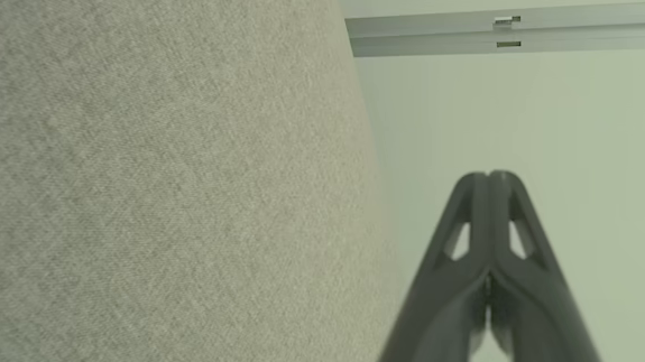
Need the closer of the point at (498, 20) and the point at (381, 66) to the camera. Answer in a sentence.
Of the point at (498, 20) and the point at (381, 66), the one in front from the camera's view is the point at (498, 20).
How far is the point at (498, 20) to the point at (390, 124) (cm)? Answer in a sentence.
The actual distance between the point at (498, 20) and the point at (390, 124) is close to 24.9 centimetres.
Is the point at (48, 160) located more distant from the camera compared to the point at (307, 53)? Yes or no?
No.
